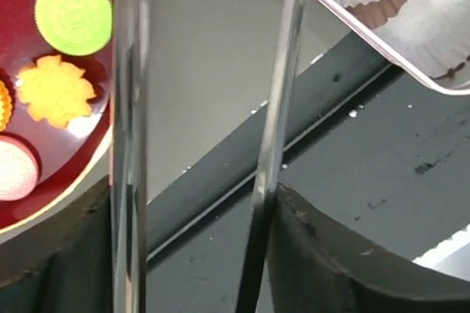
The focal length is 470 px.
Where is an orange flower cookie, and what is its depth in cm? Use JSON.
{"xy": [54, 88], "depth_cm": 26.4}
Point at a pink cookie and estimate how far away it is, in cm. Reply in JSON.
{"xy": [4, 169], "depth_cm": 29.4}
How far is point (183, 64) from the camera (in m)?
0.275
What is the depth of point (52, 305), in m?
0.081
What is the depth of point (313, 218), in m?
0.106
